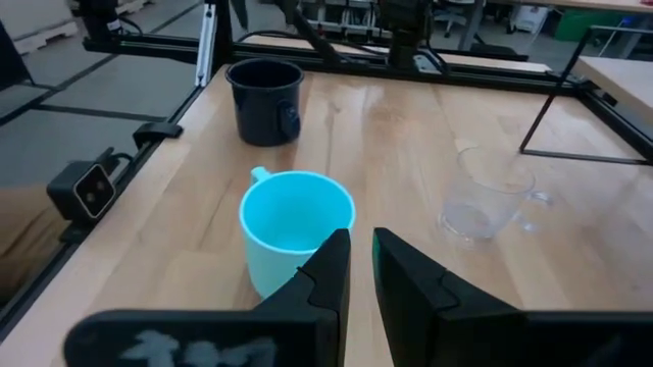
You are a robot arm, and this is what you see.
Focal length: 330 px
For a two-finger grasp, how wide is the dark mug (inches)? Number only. 3.2
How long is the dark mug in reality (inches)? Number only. 4.9
